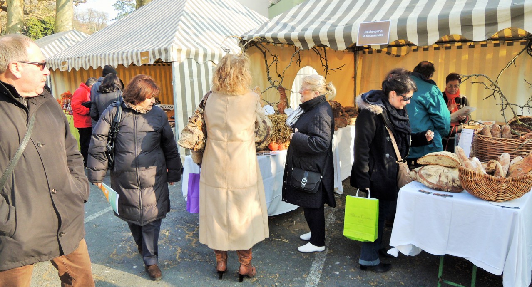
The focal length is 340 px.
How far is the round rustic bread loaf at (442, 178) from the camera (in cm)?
244.1
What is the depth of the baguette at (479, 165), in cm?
227.5
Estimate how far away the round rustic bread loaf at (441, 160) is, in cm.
250.4
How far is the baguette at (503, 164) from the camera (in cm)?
233.8
